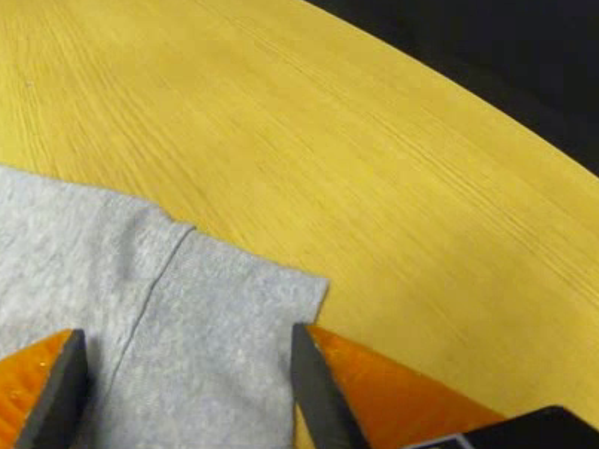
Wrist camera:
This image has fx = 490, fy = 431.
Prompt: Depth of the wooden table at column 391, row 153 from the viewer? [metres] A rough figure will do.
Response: around 0.25 m

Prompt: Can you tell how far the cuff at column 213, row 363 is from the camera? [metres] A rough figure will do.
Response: around 0.15 m

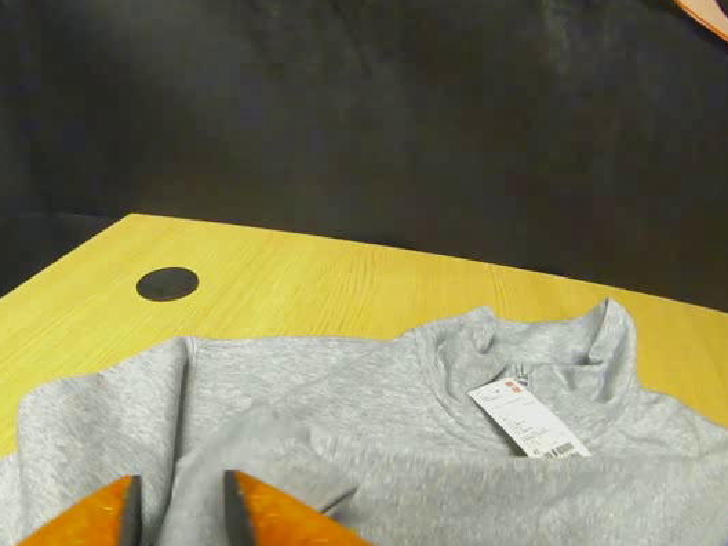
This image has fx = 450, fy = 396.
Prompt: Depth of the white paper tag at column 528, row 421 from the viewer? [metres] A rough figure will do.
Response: around 0.25 m

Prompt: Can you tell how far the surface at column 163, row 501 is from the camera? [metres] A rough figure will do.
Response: around 0.16 m

